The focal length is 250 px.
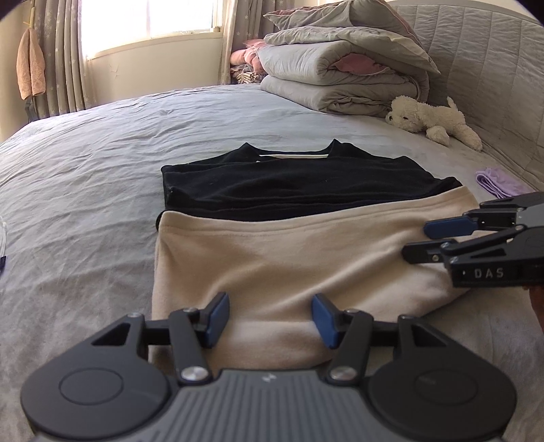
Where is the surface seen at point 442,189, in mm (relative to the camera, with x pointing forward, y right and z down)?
(277, 233, -66)

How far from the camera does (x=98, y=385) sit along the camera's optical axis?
0.155 feet

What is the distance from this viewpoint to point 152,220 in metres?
0.231

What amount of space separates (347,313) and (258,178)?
0.207 m

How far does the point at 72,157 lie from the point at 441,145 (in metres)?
0.895

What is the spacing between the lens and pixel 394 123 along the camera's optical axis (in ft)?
2.029

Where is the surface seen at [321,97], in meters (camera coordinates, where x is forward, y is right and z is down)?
(0.665, 0.158, -0.424)

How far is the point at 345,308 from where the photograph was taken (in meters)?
0.154

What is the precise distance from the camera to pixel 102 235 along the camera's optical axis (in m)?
0.209

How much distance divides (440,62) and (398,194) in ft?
3.061

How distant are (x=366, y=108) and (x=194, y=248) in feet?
2.529

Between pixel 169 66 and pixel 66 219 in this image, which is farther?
pixel 169 66

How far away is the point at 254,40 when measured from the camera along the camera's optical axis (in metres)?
1.713

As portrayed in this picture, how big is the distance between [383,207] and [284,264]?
13.0 centimetres

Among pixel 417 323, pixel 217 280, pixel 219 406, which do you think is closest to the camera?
pixel 219 406

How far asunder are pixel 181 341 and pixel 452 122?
0.865 metres

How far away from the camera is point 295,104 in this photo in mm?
773

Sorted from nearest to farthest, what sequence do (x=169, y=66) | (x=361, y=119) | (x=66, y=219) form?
1. (x=66, y=219)
2. (x=361, y=119)
3. (x=169, y=66)

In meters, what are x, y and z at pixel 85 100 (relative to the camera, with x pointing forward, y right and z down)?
(1.600, -1.665, -1.258)

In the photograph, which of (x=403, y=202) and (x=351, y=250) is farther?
(x=403, y=202)

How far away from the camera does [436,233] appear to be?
0.201 m

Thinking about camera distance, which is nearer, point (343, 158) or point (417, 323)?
point (417, 323)

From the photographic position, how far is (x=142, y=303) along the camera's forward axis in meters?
0.156
